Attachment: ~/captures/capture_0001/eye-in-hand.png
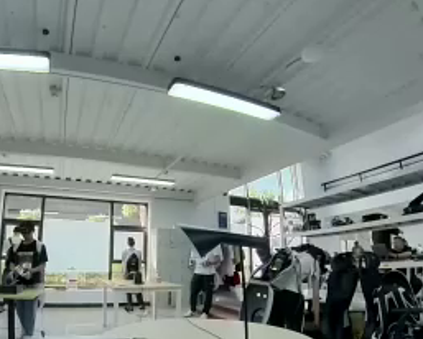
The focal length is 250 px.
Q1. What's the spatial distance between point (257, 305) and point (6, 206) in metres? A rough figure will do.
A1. 4.0 meters

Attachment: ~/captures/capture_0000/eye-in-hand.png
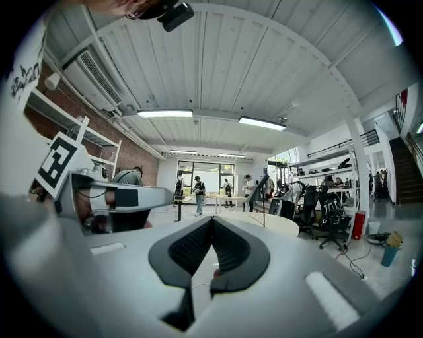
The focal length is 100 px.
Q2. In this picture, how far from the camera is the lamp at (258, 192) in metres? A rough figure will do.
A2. 0.7 meters

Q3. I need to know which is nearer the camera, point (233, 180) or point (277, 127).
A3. point (277, 127)

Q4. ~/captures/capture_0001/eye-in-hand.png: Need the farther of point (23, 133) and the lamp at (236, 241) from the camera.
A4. point (23, 133)

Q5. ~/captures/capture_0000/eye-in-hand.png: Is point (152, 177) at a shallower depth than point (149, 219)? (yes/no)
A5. no

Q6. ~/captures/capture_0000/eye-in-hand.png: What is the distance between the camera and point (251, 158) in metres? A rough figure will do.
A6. 4.4 meters

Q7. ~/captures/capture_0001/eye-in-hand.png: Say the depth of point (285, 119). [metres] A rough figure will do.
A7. 2.7 meters

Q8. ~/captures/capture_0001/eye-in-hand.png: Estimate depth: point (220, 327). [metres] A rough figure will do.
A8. 1.0 meters

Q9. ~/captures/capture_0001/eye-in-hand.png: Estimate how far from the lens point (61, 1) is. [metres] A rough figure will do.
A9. 1.3 meters

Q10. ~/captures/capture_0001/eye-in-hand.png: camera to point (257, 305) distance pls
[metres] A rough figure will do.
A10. 1.7 meters

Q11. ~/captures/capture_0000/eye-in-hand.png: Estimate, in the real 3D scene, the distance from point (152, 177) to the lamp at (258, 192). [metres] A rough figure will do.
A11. 4.6 meters

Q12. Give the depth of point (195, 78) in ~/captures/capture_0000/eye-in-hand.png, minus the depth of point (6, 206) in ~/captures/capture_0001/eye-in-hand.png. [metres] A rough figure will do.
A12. -2.0 meters

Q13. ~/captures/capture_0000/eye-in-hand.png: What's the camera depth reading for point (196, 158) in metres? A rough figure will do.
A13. 4.4 meters

